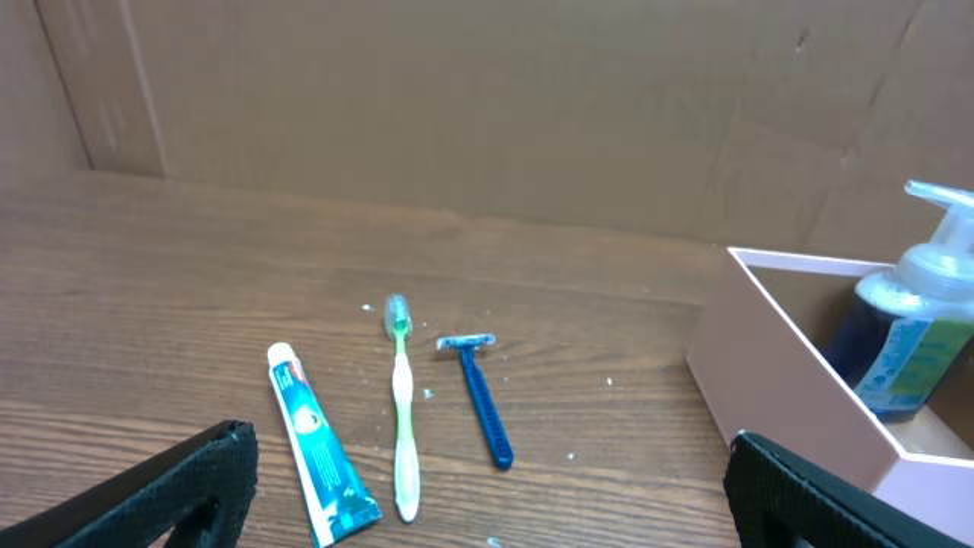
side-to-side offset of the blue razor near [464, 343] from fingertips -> Left by 1.7 cm
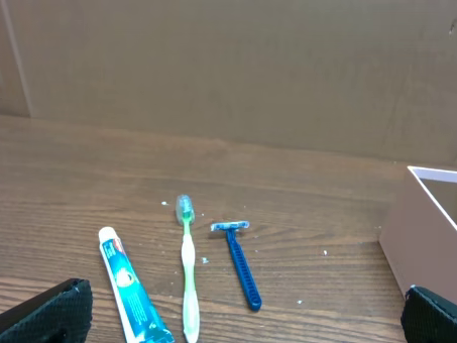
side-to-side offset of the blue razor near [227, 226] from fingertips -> Left by 2.0 cm
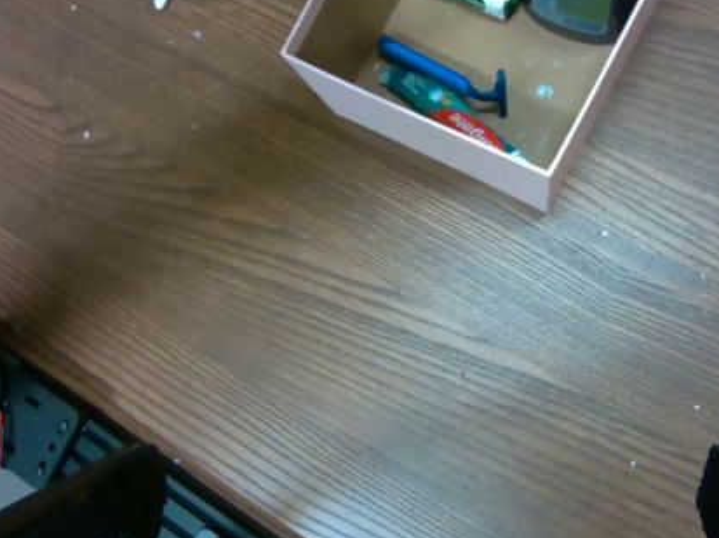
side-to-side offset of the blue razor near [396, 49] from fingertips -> Left by 2.3 cm
